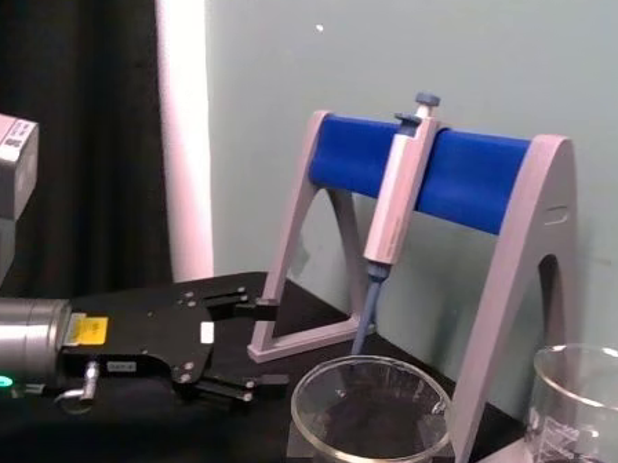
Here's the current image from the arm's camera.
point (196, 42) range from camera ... 1051 mm
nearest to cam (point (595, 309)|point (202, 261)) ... point (595, 309)
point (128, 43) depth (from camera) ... 1000 mm
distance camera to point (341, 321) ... 725 mm
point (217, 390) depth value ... 353 mm
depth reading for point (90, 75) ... 976 mm
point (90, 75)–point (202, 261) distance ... 414 mm
